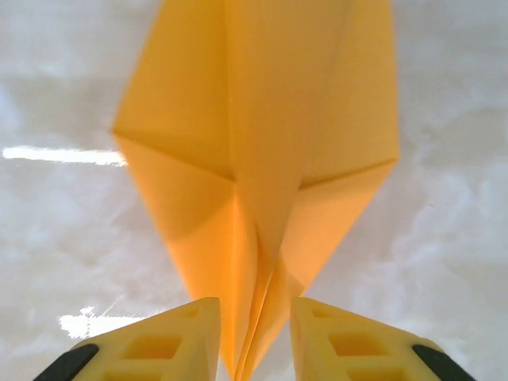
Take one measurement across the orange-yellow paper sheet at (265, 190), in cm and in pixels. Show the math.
True size ~ 9.5 cm
Edges: (140, 190), (375, 190)
Size in pixels = 375 - 140 = 235 px
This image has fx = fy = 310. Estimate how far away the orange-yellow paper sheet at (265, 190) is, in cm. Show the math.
Distance from the camera = focal length * true size / size in pixels = 310 * 9.5 / 235 = 12.5 cm
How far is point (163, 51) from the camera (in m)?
0.112
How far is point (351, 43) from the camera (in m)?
0.115
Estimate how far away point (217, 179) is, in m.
0.124
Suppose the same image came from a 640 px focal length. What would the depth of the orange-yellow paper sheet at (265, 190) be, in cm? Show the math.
Distance from the camera = focal length * true size / size in pixels = 640 * 9.5 / 235 = 25.9 cm
